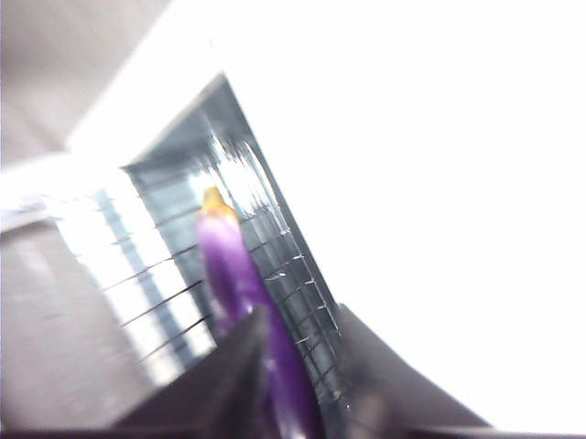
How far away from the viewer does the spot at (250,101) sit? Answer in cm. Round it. 19 cm
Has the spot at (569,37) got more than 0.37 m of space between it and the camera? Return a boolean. False
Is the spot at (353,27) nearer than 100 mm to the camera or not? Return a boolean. False
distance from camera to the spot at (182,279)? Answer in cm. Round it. 28 cm
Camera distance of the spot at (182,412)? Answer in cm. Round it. 7 cm
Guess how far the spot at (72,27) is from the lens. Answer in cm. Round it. 34 cm
